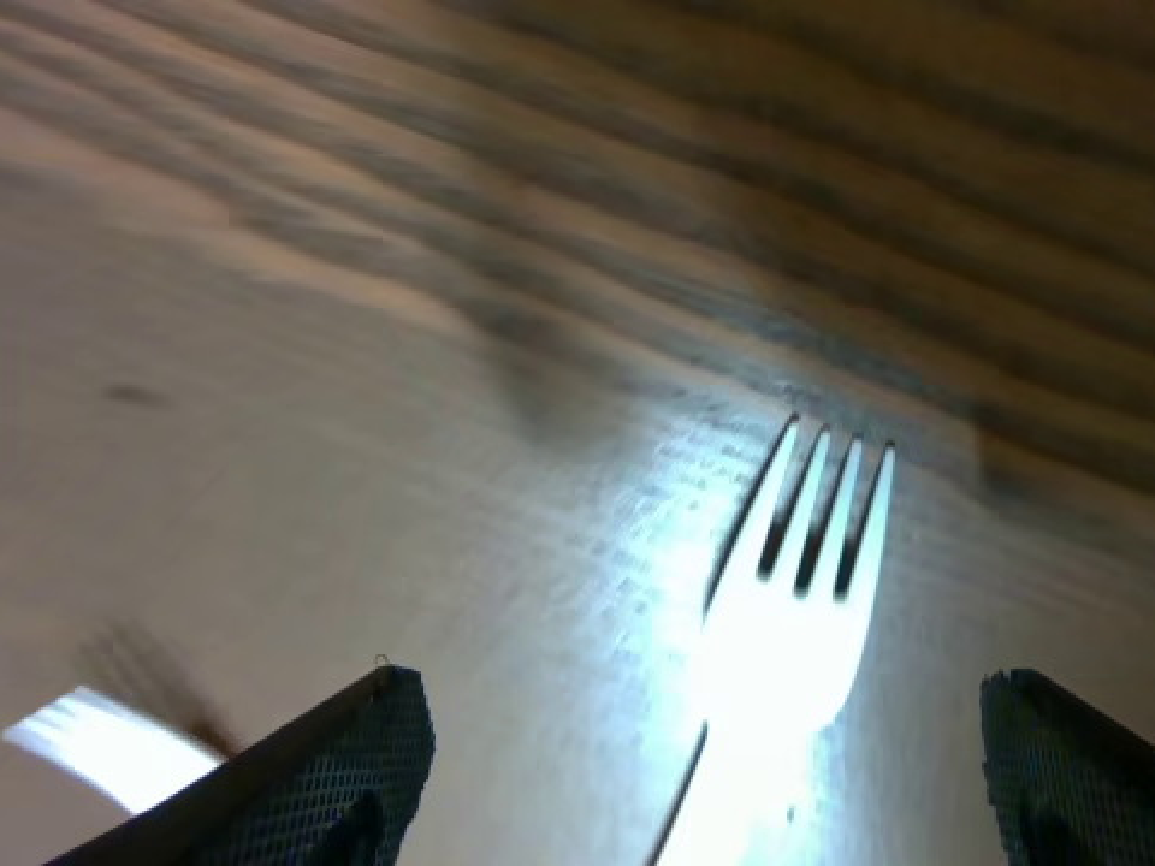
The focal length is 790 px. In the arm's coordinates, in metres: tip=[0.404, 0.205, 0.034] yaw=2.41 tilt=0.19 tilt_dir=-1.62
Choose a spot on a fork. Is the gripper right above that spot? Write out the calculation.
Fork: at (783, 629)
Where the gripper would land: (717, 563)
Gap right in the picture ~ 0.012 m
Gap up in the picture ~ -0.012 m
Picture right, in the arm's axes = (cos(yaw), sin(yaw)) = (cos(2.41), sin(2.41)) = (-0.744, 0.668)
Picture up, in the arm's axes = (-sin(yaw), cos(yaw)) = (-0.668, -0.744)
Move = gap right * picture right + gap up * picture up = 0.012 * (-0.744, 0.668) + (-0.012) * (-0.668, -0.744) = (-0.001, 0.017) m
Target = tip + move = (0.404, 0.205) + (-0.001, 0.017) = (0.403, 0.222) m
Length of the move = sqrt((-0.001)**2 + 0.017**2) = 0.017 m
Lined up (within 0.02 m)? 0.017 < 0.02, so yes
